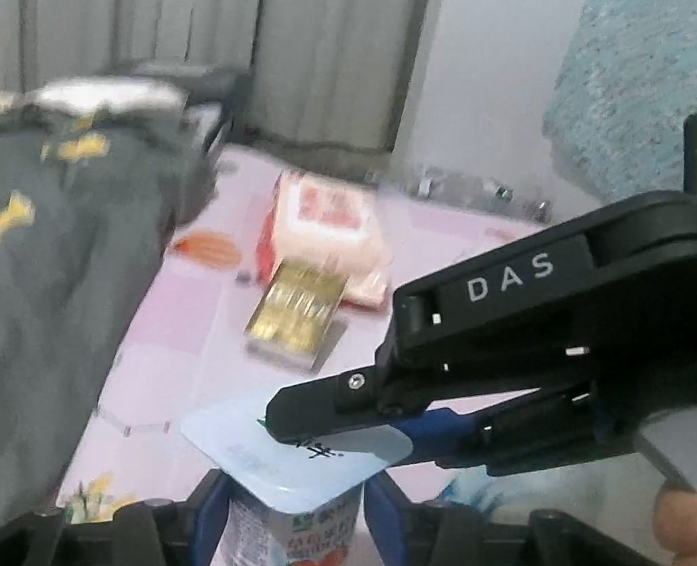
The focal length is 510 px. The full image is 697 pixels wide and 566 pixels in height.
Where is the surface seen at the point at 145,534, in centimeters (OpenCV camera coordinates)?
(-3.6, 4.5, 7.7)

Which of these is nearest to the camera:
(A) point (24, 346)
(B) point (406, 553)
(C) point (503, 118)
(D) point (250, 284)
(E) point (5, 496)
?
(B) point (406, 553)

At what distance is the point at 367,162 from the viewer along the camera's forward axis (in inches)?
87.70

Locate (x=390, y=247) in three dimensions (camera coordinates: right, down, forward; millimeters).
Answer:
(46, -39, 552)

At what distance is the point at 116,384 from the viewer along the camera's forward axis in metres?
0.289

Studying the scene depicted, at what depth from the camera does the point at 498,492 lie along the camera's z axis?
237 millimetres

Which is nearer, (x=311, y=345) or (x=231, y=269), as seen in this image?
(x=311, y=345)

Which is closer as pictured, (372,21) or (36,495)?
(36,495)

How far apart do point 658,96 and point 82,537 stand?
1.708m

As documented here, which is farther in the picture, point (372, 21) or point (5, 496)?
point (372, 21)

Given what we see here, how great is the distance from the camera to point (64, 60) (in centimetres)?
208.3

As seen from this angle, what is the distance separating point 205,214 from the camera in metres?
0.494

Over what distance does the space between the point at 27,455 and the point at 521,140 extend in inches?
83.96

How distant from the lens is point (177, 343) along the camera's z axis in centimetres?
33.7

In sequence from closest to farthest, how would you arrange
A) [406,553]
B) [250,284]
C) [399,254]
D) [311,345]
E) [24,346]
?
[406,553] < [24,346] < [311,345] < [250,284] < [399,254]

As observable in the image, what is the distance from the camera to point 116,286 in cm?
33.6

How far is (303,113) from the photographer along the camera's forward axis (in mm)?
2271

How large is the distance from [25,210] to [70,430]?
0.587 ft

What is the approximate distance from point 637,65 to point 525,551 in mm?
1781

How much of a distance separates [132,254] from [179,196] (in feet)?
0.329

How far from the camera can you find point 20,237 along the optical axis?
292 mm

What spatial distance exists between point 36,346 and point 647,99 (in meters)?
1.691

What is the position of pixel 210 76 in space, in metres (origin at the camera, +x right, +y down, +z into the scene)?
(-0.466, -0.744, 1.635)
